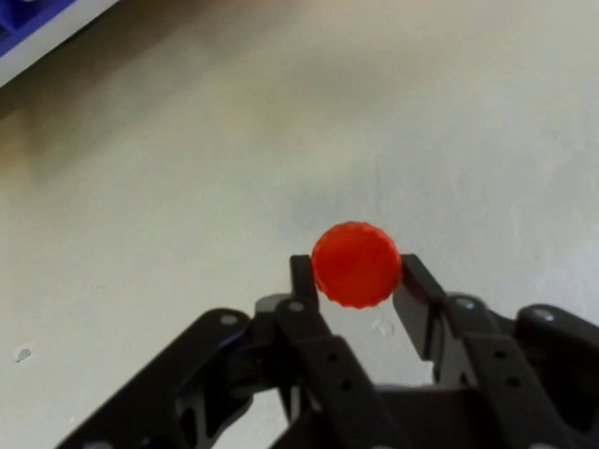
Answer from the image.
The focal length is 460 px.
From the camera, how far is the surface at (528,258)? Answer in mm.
245 mm
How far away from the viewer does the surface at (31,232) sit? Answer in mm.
374 mm
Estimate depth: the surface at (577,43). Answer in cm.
30 cm
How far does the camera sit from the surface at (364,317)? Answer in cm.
26 cm
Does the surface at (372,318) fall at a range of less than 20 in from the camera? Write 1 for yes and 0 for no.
1
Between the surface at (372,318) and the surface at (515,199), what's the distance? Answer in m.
0.10 m
